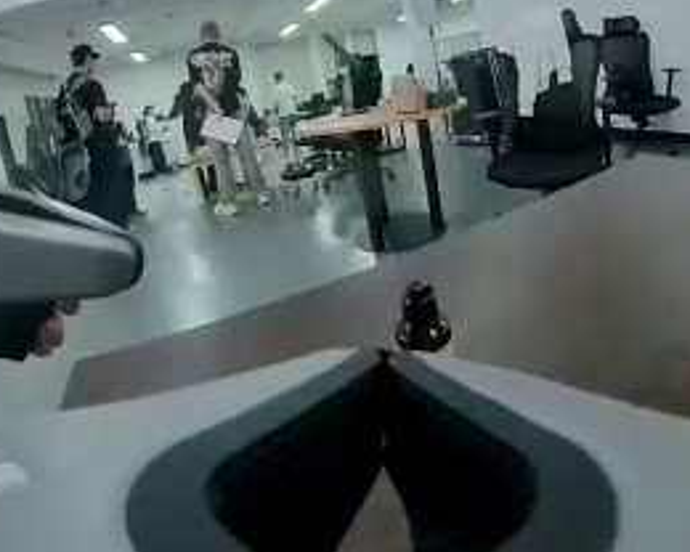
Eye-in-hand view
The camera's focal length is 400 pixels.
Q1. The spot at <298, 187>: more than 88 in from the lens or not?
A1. Yes.

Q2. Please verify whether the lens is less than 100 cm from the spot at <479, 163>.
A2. No.

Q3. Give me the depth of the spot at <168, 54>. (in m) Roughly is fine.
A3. 5.58 m.

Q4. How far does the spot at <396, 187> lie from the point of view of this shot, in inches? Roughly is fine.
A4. 125 in.

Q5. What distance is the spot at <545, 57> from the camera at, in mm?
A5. 1580 mm.

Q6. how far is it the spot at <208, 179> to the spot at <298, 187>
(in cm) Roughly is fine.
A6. 103 cm.

